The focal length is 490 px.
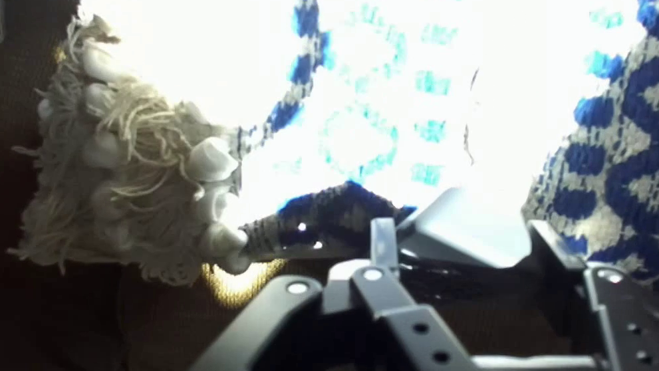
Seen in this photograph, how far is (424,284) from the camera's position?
15.3 centimetres

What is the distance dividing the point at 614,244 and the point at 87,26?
0.817 ft

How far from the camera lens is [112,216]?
22.3 centimetres

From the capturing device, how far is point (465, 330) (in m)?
0.34

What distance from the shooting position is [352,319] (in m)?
0.12

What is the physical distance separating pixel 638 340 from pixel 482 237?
0.07m

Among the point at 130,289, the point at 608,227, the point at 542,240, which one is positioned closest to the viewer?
the point at 542,240

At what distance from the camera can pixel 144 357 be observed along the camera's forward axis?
0.42m

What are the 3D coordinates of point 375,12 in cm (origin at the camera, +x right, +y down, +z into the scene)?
(2.0, -7.6, 21.5)

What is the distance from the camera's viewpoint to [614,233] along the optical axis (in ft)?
0.66

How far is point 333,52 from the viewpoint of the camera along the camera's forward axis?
21.7 cm

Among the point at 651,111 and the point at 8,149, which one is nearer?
the point at 651,111

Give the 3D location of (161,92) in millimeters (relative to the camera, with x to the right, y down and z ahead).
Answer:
(-72, -41, 220)

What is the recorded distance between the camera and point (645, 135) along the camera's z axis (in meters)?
0.20

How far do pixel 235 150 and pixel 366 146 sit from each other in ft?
0.19

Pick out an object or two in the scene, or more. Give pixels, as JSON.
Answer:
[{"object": "black remote", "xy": [465, 228]}]

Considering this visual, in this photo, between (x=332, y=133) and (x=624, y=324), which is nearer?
(x=624, y=324)

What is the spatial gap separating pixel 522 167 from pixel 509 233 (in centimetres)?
6.2
